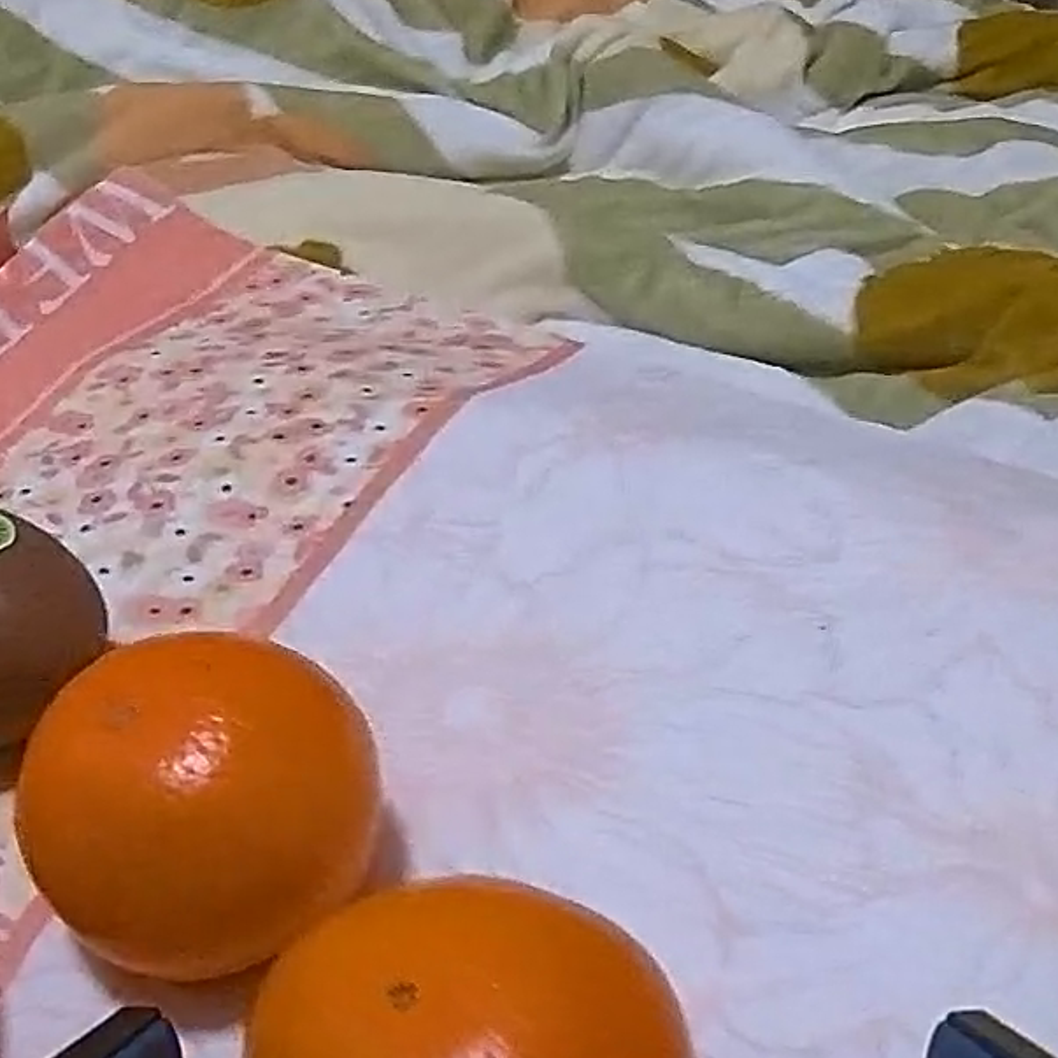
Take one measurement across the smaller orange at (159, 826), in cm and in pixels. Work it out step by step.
Real span ≈ 5.7 cm
Edges: (53, 908), (341, 687)
Span in pixels = √((341 - 53)² + (908 - 687)²) = 363 px
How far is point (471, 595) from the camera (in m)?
0.268
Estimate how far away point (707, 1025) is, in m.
0.198
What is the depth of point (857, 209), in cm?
72.0
